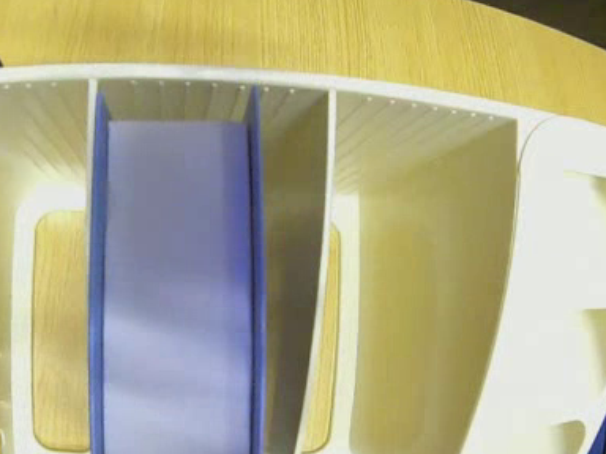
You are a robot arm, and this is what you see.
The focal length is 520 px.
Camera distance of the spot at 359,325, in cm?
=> Depth: 35.3 cm.
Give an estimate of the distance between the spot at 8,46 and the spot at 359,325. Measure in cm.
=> Around 35.4 cm, point to point.
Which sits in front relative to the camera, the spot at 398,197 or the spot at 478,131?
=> I'd say the spot at 478,131.
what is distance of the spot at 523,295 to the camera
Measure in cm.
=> It's about 19.8 cm away.
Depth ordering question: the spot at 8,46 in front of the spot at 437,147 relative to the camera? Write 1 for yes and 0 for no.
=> 0
